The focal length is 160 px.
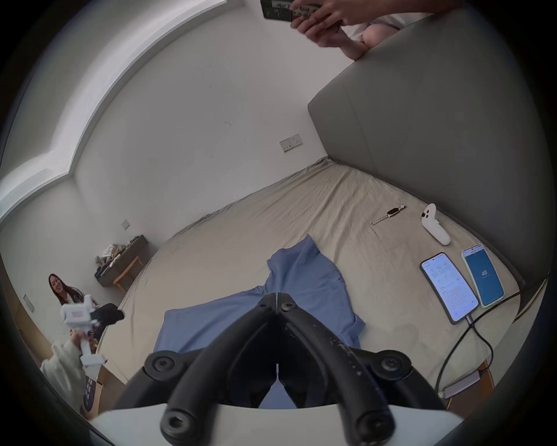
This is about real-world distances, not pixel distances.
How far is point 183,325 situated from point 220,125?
139.2 centimetres

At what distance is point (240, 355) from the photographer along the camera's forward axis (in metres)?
0.049

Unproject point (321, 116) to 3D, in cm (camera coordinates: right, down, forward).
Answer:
(28.1, -70.5, 92.0)

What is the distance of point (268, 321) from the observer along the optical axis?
0.238 ft

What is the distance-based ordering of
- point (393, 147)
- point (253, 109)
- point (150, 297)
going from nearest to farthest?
point (393, 147) → point (150, 297) → point (253, 109)

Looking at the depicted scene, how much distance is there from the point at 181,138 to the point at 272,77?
37.11 inches

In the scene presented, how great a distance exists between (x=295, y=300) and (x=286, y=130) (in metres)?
1.274

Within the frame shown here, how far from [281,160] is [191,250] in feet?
3.280

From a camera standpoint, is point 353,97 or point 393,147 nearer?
point 393,147

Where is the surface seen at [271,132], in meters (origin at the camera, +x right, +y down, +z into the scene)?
(-0.054, -0.750, 1.222)

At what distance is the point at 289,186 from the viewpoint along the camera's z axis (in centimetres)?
112.3

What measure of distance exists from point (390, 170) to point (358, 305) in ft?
1.677

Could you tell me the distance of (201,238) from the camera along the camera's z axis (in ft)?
3.603

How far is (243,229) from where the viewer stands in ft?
2.880

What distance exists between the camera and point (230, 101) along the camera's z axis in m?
1.076

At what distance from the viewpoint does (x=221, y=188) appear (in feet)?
4.666

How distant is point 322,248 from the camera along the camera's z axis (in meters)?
0.489

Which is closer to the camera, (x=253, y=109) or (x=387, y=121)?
(x=387, y=121)

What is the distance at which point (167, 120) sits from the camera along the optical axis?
3.544 feet

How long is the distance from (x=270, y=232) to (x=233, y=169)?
2.906 feet

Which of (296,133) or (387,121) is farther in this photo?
(296,133)

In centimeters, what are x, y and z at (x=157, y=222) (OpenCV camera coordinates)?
(-137.0, -0.8, 154.8)

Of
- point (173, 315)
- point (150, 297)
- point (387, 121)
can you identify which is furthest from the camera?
point (150, 297)
